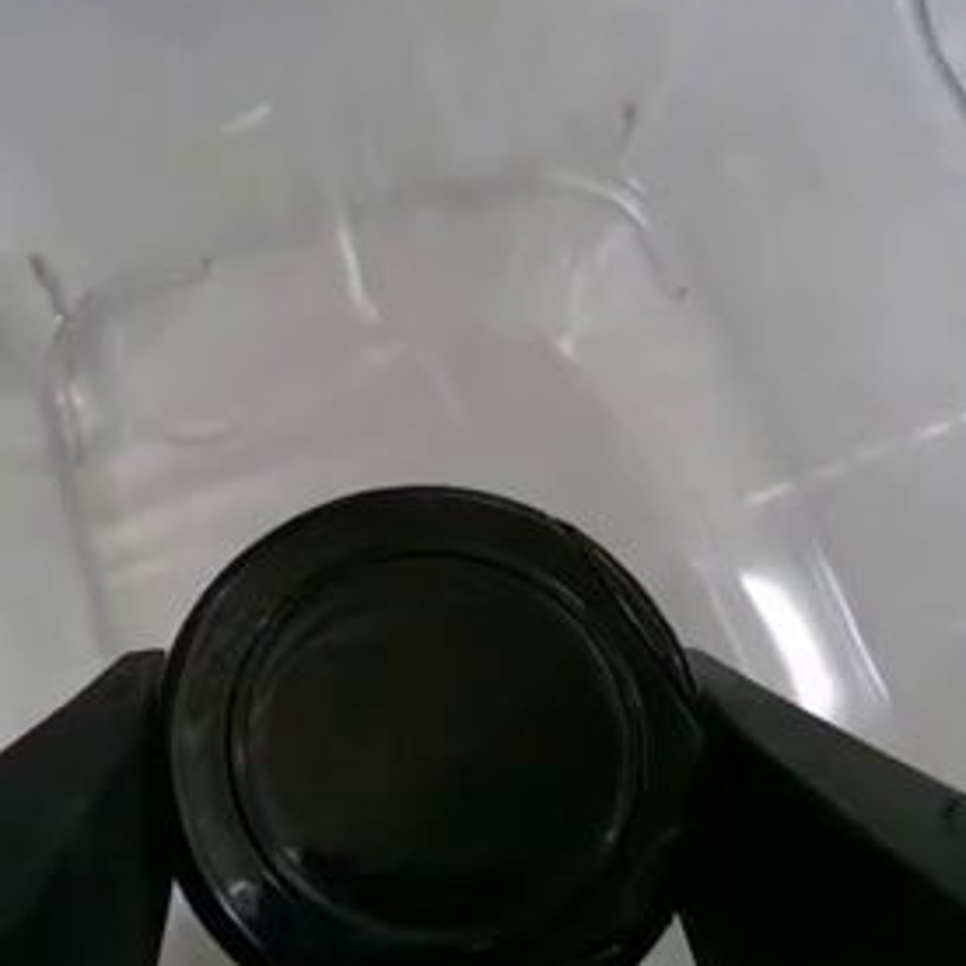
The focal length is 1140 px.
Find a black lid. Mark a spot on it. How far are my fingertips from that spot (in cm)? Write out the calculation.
Where the fingertips would meet: at (438, 717), depth ≈ 10.9 cm
Black lid: at (428, 729), depth ≈ 9.1 cm
Ahead = object depth − fingertip depth = 9.1 − 10.9 = -1.8 cm
Right of the fingertips ≈ -0.3 cm
Down from the fingertips ≈ -0.2 cm
Straight-line distance = √(ahead² + right² + down²) = √((-1.8)² + (-0.3)² + (-0.2)²) = 1.8 cm
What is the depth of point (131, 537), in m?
0.242
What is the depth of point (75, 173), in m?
0.271
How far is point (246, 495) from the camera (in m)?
0.245
